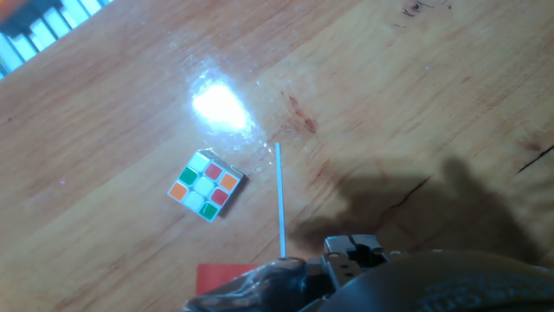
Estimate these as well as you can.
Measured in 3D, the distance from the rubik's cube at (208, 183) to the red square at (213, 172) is 1.3 cm.
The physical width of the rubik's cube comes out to 5.5 cm.
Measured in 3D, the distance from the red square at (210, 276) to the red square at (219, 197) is 11.6 cm.
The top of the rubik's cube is 5.7 cm above the table.
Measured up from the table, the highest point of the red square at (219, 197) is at 5.7 cm.
